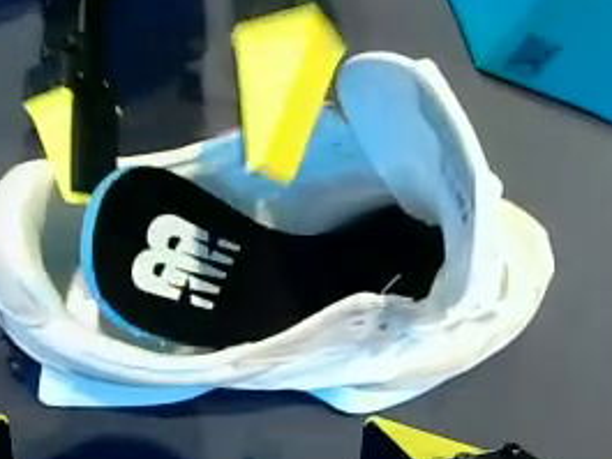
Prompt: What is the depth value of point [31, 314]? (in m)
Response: Roughly 0.125 meters.

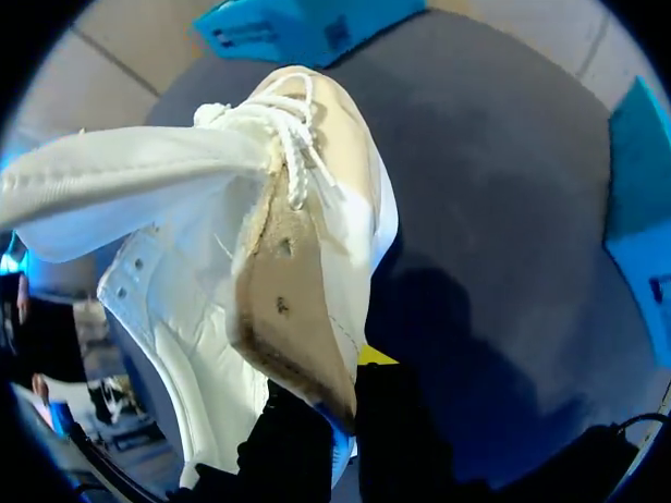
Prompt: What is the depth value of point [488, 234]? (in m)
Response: Roughly 0.160 meters.

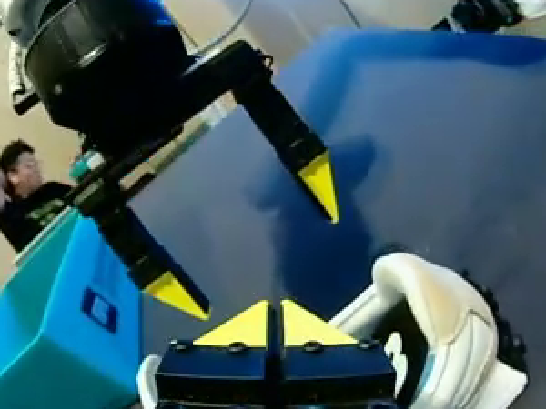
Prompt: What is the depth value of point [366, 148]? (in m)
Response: Roughly 0.467 meters.

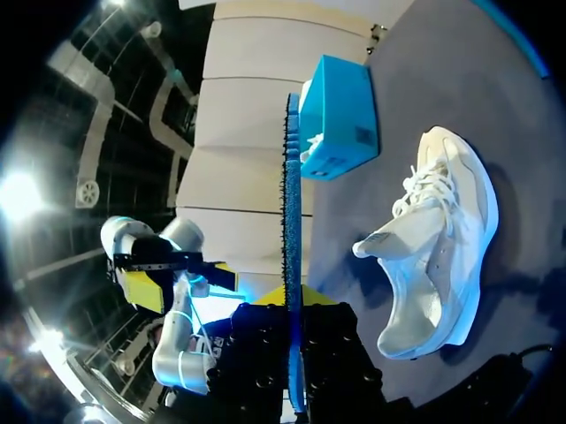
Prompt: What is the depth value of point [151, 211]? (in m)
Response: Roughly 3.957 meters.

